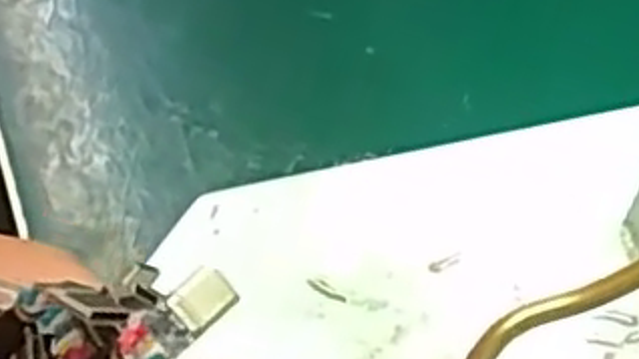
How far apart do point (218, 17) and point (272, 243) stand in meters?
0.091

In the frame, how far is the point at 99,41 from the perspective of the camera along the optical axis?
0.341 m

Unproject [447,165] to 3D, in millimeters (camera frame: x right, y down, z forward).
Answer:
(32, -4, 305)

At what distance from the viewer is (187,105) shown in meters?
0.328

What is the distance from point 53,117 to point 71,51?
0.81 inches

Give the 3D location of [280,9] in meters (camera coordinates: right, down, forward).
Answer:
(-0.011, -0.050, 0.352)

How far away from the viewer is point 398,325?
0.278 meters

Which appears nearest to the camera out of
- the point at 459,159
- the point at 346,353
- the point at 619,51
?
the point at 346,353

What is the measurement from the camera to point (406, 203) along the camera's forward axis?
11.68 inches

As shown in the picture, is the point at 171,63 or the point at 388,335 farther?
the point at 171,63

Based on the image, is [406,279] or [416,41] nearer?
[406,279]

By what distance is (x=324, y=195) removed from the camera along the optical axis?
296 mm

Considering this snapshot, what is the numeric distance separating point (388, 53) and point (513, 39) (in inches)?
1.42

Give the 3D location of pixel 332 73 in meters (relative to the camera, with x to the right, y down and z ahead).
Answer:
(0.004, -0.030, 0.339)

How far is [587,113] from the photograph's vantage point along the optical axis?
12.65 inches

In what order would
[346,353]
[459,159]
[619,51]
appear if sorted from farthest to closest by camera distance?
[619,51] → [459,159] → [346,353]

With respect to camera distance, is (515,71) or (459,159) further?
(515,71)

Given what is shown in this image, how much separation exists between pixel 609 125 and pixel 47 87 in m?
0.152

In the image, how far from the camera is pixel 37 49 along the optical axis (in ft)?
1.101

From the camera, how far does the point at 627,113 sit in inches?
12.58

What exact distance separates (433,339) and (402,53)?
100 millimetres

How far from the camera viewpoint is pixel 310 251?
28.6 cm
